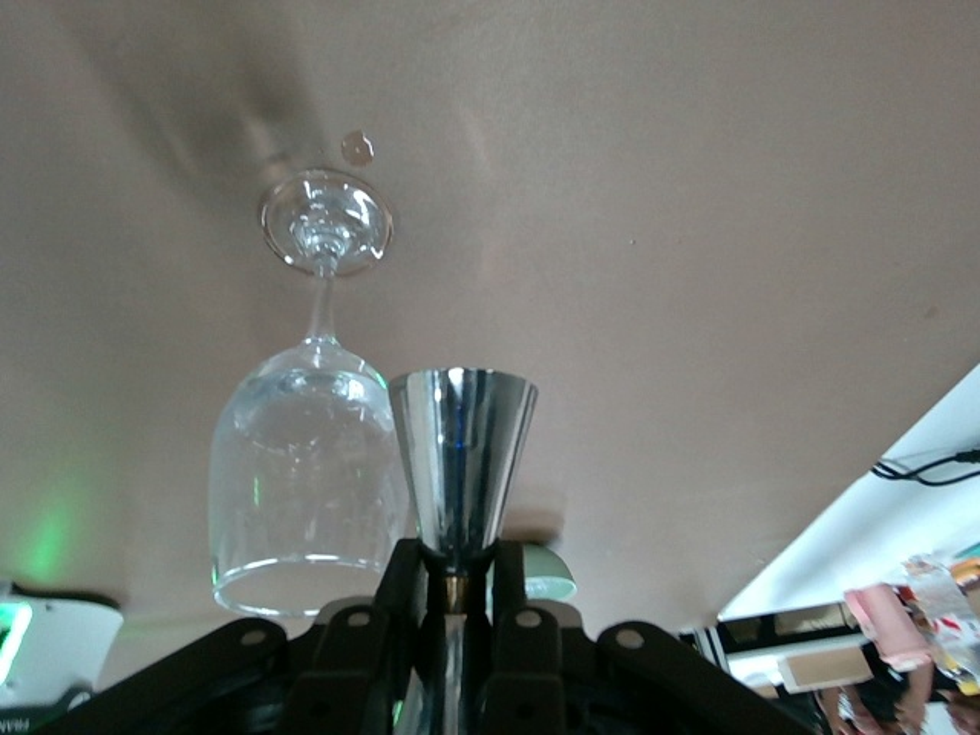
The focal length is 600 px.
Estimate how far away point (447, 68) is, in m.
0.261
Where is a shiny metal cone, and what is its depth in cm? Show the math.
Pixel: (461, 417)
Opposite edges: (424, 544), (468, 370)
Span in the image = sqrt((468 - 424)^2 + (544 - 370)^2) = 179 px
True span ≈ 4.3 cm
Distance = focal length * true span / span in the image = 600 * 4.3 / 179 = 14.4 cm
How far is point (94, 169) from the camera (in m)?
0.276
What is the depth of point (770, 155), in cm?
32.2
